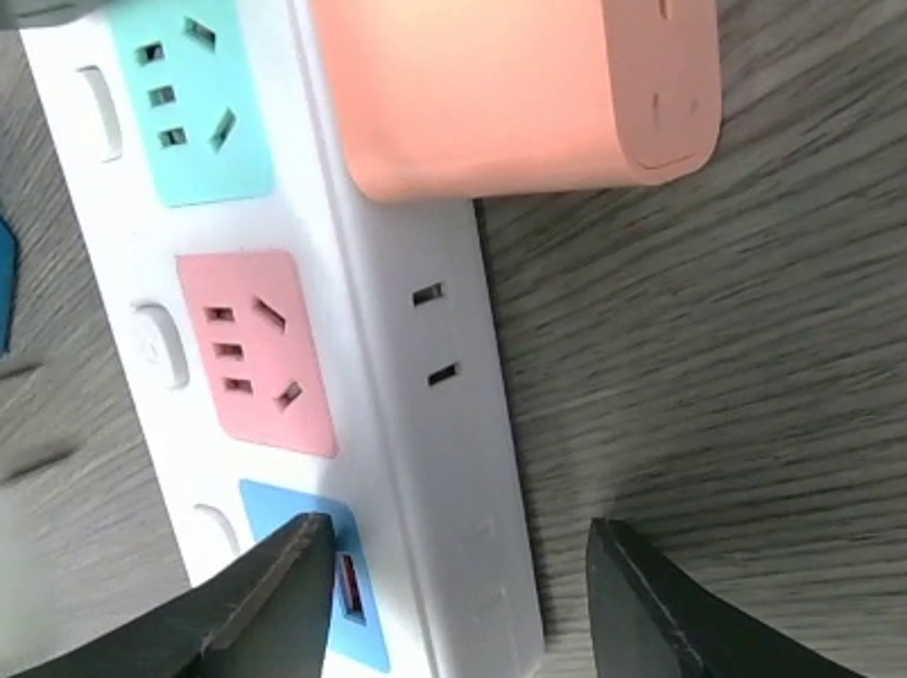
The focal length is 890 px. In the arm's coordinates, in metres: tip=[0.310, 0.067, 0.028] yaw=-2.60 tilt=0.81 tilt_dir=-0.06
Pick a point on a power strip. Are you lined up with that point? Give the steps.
Power strip: pixel (301, 326)
Going straight down, the gripper lands at: (457, 539)
Error right in the picture: about -0.018 m
Error up in the picture: about 0.038 m
Picture right, in the arm's axes = (cos(yaw), sin(yaw)) = (cos(-2.60), sin(-2.60)) = (-0.857, -0.516)
Picture up, in the arm's axes = (-sin(yaw), cos(yaw)) = (0.516, -0.857)
Move = error right * picture right + error up * picture up = -0.018 * (-0.857, -0.516) + 0.038 * (0.516, -0.857) = (0.035, -0.023) m
Target = tip + move = (0.310, 0.067) + (0.035, -0.023) = (0.345, 0.044) m
Length of the move = sqrt(0.035^2 + (-0.023)^2) = 0.042 m
Lined up (within 0.02 m)? 0.042 >= 0.02, so no
